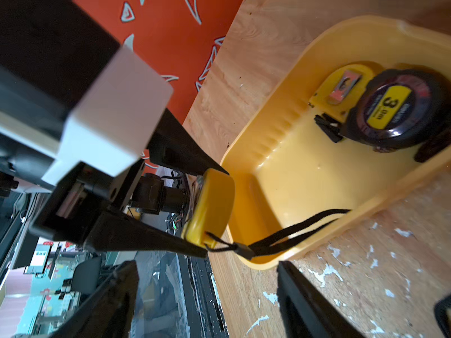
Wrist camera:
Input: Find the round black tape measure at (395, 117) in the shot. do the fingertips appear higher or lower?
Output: The fingertips are lower in the shot.
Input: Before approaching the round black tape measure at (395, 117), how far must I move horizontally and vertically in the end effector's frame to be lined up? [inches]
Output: You'd move 6.0 inches to the right and 2.0 inches up.
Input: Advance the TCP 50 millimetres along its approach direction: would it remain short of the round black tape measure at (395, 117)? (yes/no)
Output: yes
